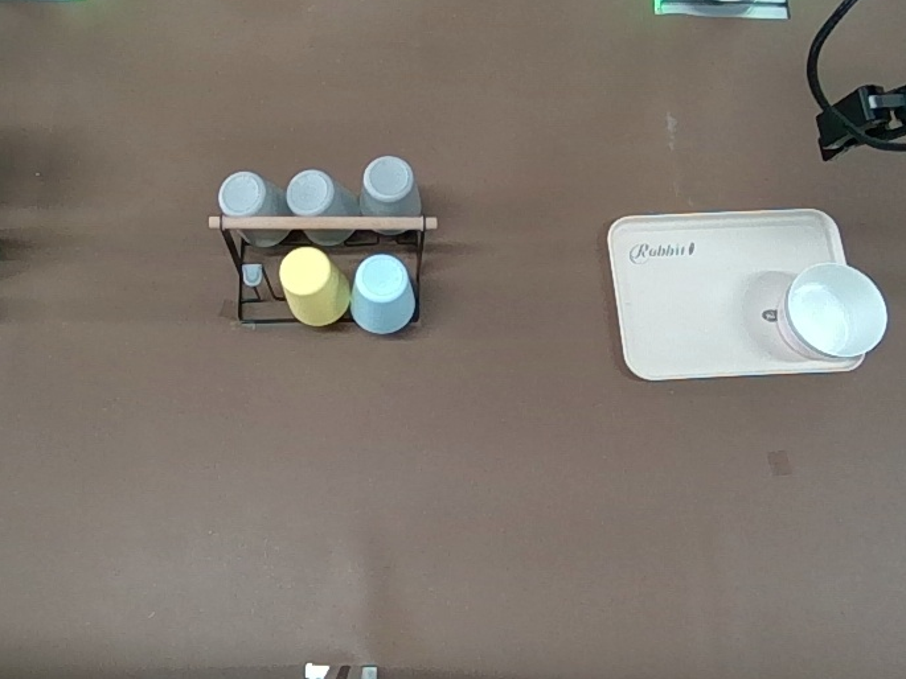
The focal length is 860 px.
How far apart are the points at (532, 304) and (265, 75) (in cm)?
49.5
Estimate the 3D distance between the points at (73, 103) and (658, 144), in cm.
81.6
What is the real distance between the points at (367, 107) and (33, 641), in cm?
79.3
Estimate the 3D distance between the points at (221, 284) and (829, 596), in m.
0.820
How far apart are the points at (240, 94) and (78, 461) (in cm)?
54.1
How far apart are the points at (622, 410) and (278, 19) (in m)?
0.724
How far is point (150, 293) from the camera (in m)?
1.122
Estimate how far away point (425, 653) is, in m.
0.980
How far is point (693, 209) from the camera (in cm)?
115.4
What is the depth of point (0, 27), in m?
1.254
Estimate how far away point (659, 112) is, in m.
1.202
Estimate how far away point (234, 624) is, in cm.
98.9
